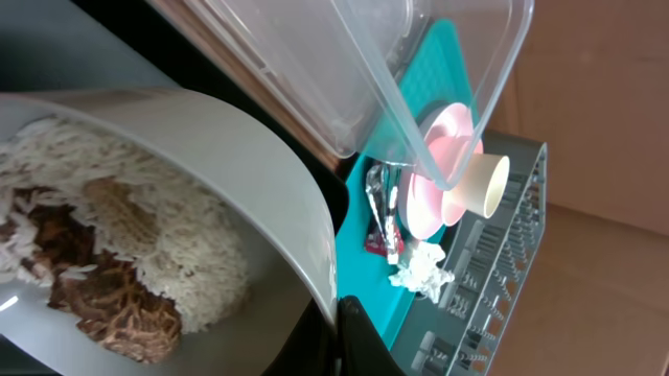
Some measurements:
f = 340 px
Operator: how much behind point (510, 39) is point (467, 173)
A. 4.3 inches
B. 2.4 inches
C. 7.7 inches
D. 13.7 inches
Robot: A. 4.3 inches
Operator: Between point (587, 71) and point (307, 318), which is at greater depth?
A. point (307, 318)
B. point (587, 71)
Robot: B. point (587, 71)
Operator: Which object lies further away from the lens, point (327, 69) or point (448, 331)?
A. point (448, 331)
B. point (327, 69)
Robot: A. point (448, 331)
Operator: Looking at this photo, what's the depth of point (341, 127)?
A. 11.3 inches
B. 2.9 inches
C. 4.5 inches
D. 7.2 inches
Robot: A. 11.3 inches
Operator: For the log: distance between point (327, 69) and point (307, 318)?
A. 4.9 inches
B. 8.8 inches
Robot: B. 8.8 inches
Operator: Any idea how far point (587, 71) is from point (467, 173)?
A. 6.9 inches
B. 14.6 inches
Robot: B. 14.6 inches
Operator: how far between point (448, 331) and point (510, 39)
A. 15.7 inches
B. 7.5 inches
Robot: A. 15.7 inches
